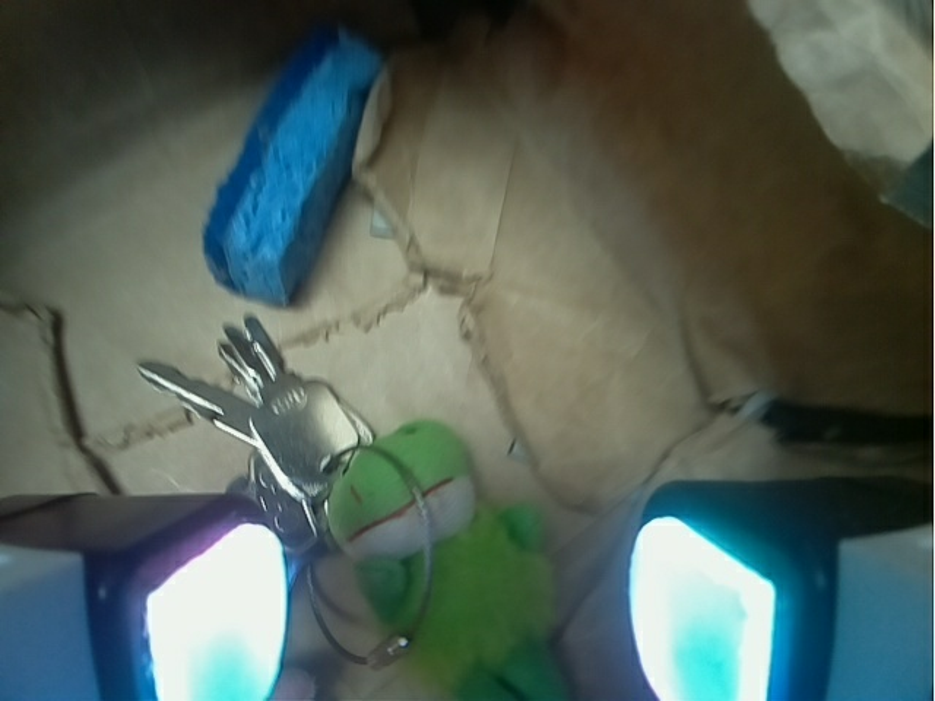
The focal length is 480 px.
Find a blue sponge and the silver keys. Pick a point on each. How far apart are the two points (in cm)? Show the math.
Blue sponge: pixel (285, 168), depth ≈ 11.6 cm
Silver keys: pixel (278, 416), depth ≈ 12.9 cm
Offset in the image plane ≈ 6.3 cm
Depth offset = 12.9 − 11.6 = 1.3 cm
Distance = √(offset in the image plane² + depth offset²) = √(6.3² + 1.3²) = 6.4 cm
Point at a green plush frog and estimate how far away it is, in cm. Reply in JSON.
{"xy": [439, 564], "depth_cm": 10.5}
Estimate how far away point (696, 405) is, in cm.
14.3
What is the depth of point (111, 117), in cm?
12.9
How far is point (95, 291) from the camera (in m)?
0.129
